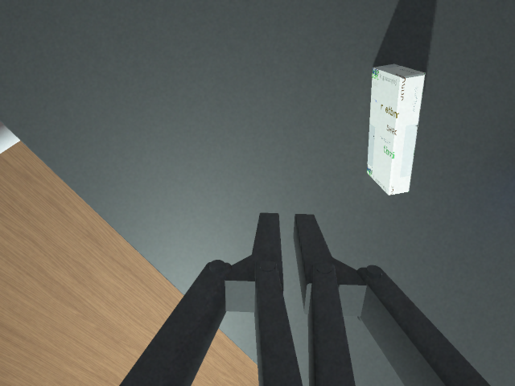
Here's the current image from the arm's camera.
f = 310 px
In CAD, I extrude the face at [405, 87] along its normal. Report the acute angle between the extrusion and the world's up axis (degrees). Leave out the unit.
1
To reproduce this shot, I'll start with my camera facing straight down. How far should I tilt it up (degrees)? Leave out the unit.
31
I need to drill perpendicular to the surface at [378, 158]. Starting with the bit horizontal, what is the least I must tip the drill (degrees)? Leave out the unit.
0
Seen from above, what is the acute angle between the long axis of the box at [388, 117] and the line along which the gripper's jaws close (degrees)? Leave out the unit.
81
